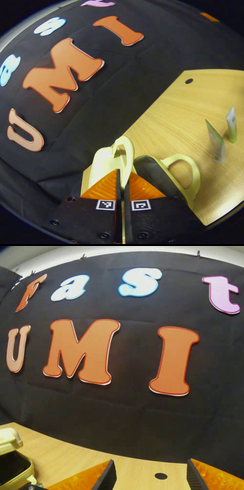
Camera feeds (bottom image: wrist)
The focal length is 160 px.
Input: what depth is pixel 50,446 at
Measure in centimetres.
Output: 62 cm
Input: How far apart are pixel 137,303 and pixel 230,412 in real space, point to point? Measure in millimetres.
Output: 647 mm
